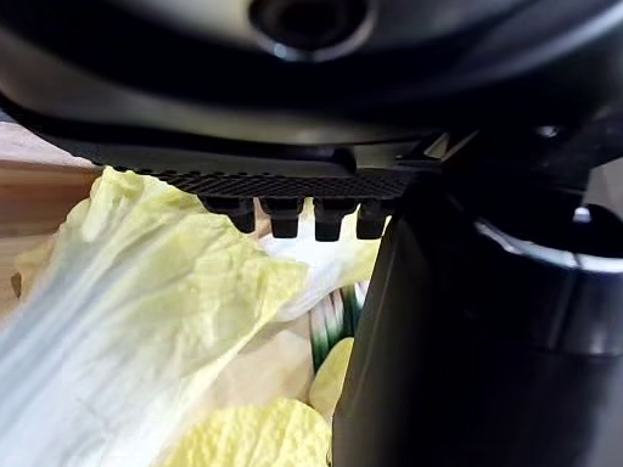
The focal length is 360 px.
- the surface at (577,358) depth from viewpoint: 4.0 centimetres
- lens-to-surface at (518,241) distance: 4.2 centimetres
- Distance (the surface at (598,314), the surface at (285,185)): 5.7 centimetres
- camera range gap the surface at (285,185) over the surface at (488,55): 3.5 centimetres
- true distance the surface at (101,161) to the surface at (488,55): 6.1 centimetres
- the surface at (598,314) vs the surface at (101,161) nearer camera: The surface at (598,314)
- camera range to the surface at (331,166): 6.2 centimetres
